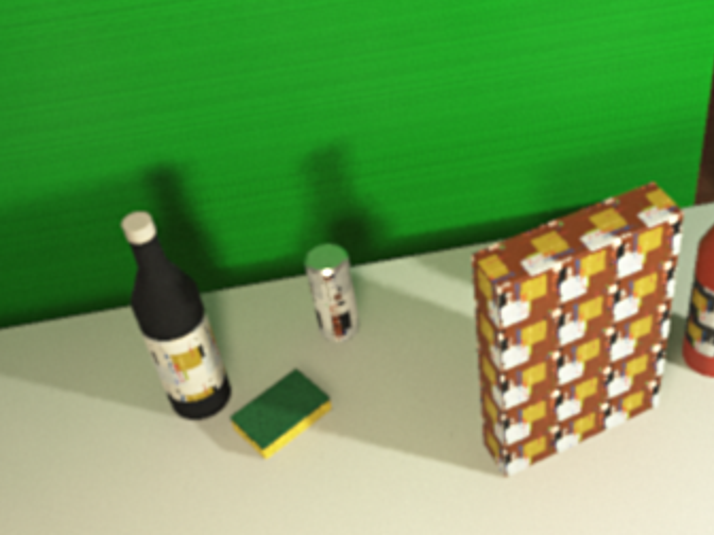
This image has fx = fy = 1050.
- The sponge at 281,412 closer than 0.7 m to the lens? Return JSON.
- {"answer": false}
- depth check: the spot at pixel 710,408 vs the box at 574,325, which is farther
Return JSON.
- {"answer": "spot at pixel 710,408"}
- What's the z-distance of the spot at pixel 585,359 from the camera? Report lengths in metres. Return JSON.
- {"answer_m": 1.12}
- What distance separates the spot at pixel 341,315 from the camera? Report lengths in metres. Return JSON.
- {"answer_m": 1.34}
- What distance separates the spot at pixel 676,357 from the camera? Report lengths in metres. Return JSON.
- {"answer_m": 1.29}
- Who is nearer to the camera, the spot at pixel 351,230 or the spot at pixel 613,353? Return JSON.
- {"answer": "spot at pixel 613,353"}
